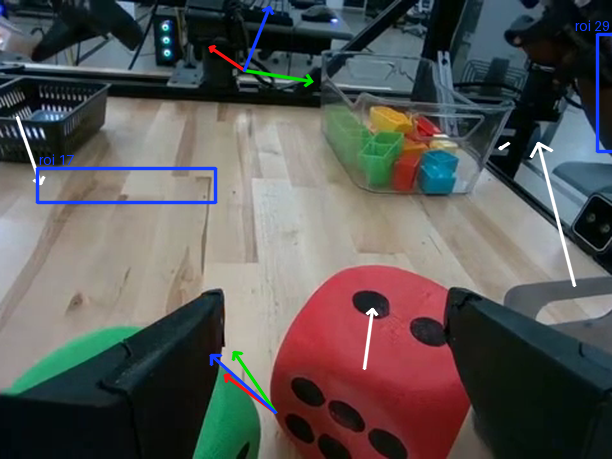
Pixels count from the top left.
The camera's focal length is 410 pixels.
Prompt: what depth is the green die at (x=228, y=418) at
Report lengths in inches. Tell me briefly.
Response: In this image, the depth of the green die at (x=228, y=418) is roughly 5.8 inches.

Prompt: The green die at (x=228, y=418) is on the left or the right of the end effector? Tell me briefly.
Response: Horizontally, the green die at (x=228, y=418) is offset from the gripper to the left.

